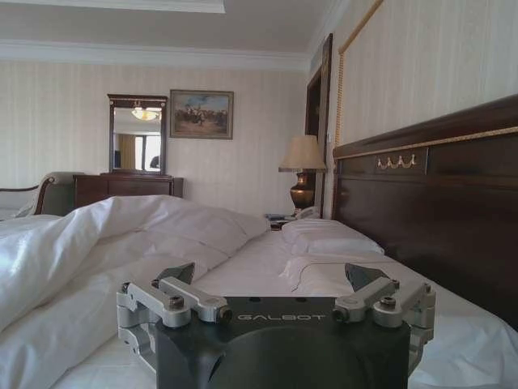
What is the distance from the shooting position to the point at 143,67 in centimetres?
398.4

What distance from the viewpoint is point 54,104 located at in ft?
13.099

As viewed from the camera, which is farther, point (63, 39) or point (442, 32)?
point (63, 39)

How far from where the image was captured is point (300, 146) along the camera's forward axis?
8.959 ft

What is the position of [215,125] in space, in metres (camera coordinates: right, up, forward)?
(-0.511, 0.896, 4.052)

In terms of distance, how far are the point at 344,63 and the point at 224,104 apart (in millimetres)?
1949

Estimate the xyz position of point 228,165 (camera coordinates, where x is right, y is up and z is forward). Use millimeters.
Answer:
(-349, 392, 4099)

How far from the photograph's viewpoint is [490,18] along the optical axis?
3.046 feet

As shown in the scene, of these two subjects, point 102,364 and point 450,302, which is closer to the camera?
point 102,364

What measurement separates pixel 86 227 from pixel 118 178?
9.904ft

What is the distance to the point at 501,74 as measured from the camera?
877 mm

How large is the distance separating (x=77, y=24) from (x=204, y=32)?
4.472 feet

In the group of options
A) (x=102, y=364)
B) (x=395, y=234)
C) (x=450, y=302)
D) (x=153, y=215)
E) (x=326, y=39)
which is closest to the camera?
(x=102, y=364)

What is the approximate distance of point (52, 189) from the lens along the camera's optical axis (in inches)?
134.51

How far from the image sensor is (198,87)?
401.9cm

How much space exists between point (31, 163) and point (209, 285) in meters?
4.052

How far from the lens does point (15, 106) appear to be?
3985mm
